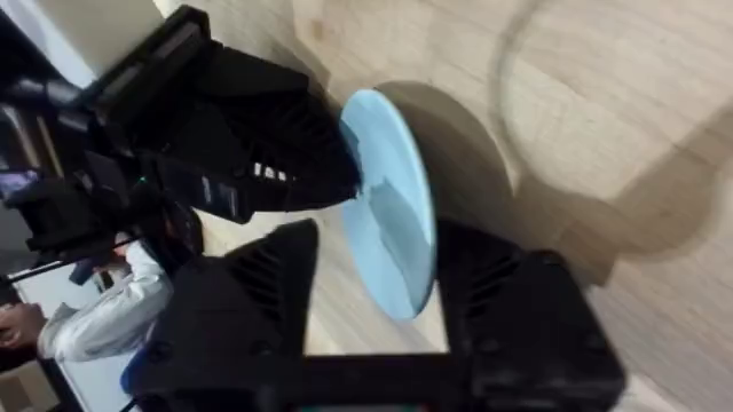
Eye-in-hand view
am i right that the spot at pixel (700, 107) is further from camera than the spot at pixel (371, 82)
Answer:
no
what is distance between the pale blue plate at (391, 218) and the spot at pixel (249, 117)
Report lengths in inches. No need to be exact. Leave out the unit.
Answer:
4
What's the camera depth reading for the spot at pixel (340, 58), in inches? No need to be exact. Leave out the unit.
Answer:
9
Give me the range from the camera to the spot at pixel (356, 41). Report lengths in inches. No need to be exact. Leave out the unit.
Answer:
8
Estimate the distance that separates the spot at pixel (700, 107) and the spot at pixel (340, 58). Report lengths in inches. No need to be exact. Leave out the unit.
Answer:
6
